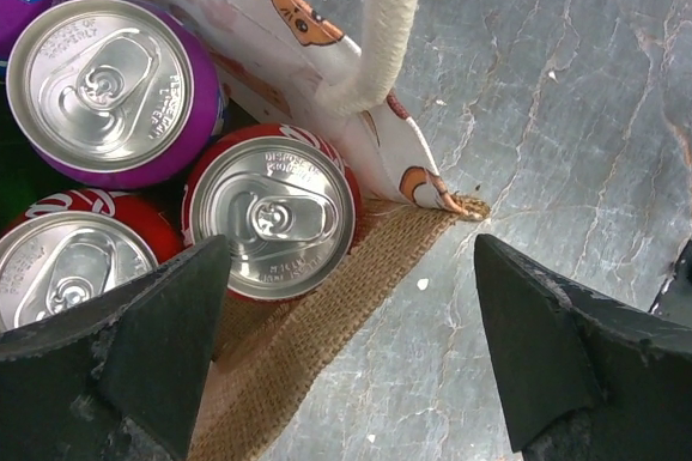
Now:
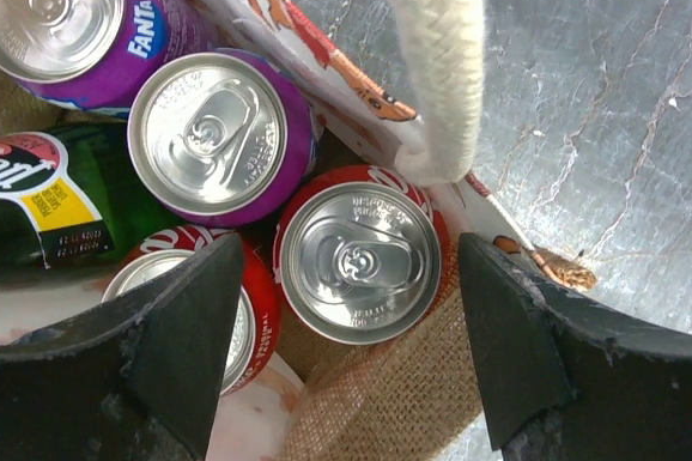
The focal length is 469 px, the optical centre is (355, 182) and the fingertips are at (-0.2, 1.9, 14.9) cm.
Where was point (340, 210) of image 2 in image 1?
[253, 166]
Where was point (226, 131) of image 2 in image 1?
[126, 82]
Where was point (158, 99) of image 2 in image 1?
[44, 47]
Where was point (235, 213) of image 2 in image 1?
[137, 171]
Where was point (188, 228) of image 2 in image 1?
[84, 191]
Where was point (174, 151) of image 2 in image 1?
[65, 104]
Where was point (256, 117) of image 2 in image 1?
[159, 69]
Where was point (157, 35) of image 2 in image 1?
out of view
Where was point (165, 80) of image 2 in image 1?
[52, 26]
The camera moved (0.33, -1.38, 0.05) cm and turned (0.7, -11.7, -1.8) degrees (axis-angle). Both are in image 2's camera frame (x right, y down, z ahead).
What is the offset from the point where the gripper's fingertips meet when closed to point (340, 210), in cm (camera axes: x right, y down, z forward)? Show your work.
Same point in image 1: (253, 166)
Lens distortion: small
Corrected for the turn = (253, 166) rotated by (-0.7, 11.7, 1.8) degrees = (351, 170)
Shift in y = 170 − 210 = -40 px
Pixels from centre = 170 − 182 = -12 px
Depth = (focal length × move down − pixels from centre × move ahead) ÷ shift = (469 × (-1.38) − (-12) × 0.05) ÷ (-40) = (-647.22 − (-0.6)) ÷ (-40) = -646.62 ÷ (-40) = 16.2 cm
Right of the camera = (x − centre x) × depth ÷ focal length = (340 − 355) × 16.2 ÷ 469 = -0.5 cm
Down from the camera = (y − centre y) × depth ÷ focal length = (210 − 182) × 16.2 ÷ 469 = 1.0 cm
From the fingertips = (right, down, depth) − fingertips = (-0.5, 1.0, 16.2) − (-0.2, 1.9, 14.9) = (-0.3, -0.9, 1.3) cm
If I closed now, would that point be between the fingertips? maybe
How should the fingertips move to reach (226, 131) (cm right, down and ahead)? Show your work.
Same point in image 1: (126, 82)
Lens distortion: small
Corrected for the turn = (126, 82) rotated by (-0.7, 11.7, 1.8) degrees = (238, 90)
Shift in y = 90 − 131 = -41 px
Pixels from centre = 90 − 182 = -92 px
Depth = (focal length × move down − pixels from centre × move ahead) ÷ shift = (469 × (-1.38) − (-92) × 0.05) ÷ (-41) = (-647.22 − (-4.6)) ÷ (-41) = -642.62 ÷ (-41) = 15.7 cm
Right of the camera = (x − centre x) × depth ÷ focal length = (226 − 355) × 15.7 ÷ 469 = -4.3 cm
Down from the camera = (y − centre y) × depth ÷ focal length = (131 − 182) × 15.7 ÷ 469 = -1.7 cm
From the fingertips = (right, down, depth) − fingertips = (-4.3, -1.7, 15.7) − (-0.2, 1.9, 14.9) = (-4.1, -3.6, 0.8) cm
If I closed now, would that point be between the fingertips? no
